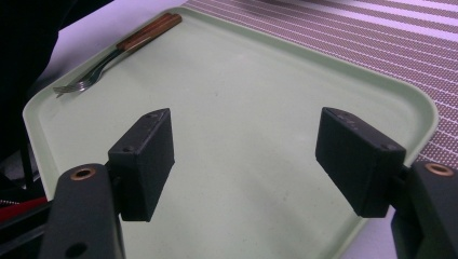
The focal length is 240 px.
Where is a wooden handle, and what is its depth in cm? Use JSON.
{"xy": [169, 19], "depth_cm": 35.6}
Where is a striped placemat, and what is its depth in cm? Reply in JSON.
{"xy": [393, 36], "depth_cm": 23.2}
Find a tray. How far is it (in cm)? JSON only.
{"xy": [253, 204], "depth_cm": 16.4}
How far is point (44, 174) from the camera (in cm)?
21.9
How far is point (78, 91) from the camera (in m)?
0.31
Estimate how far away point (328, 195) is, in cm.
15.4
